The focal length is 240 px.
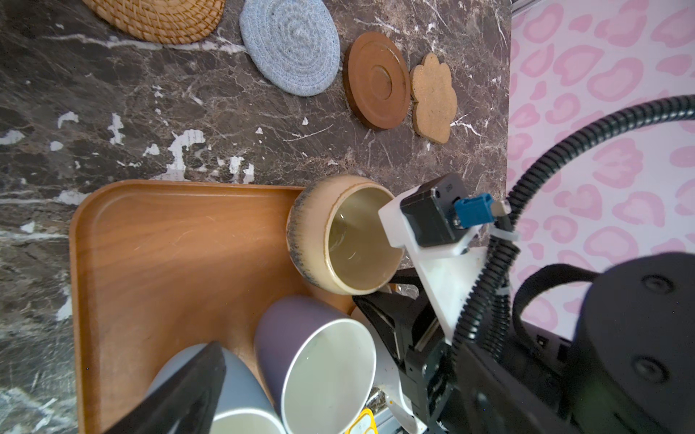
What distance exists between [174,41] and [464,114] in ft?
1.455

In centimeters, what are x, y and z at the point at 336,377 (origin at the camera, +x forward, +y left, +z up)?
(22.3, 0.2, -13.7)

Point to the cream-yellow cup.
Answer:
[346, 241]

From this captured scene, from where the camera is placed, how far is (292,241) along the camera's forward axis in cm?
20.3

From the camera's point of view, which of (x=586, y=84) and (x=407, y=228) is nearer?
(x=407, y=228)

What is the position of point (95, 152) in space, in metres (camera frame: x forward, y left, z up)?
(0.171, 0.171, 0.042)

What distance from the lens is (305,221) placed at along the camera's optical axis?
0.190 meters

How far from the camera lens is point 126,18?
0.174 meters

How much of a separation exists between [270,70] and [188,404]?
0.244 meters

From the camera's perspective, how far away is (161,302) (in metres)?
0.193

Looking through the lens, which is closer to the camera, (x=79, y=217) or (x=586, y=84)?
(x=79, y=217)

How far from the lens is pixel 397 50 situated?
0.325m

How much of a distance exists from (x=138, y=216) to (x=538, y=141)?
74.7cm

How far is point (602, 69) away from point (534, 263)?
395 millimetres

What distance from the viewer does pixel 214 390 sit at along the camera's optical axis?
0.284ft

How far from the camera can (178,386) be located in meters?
0.070

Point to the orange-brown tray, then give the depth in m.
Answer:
(169, 244), 0.195 m

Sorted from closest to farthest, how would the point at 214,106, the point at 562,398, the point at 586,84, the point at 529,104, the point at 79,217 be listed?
the point at 562,398, the point at 79,217, the point at 214,106, the point at 586,84, the point at 529,104

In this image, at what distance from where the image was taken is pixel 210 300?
213mm
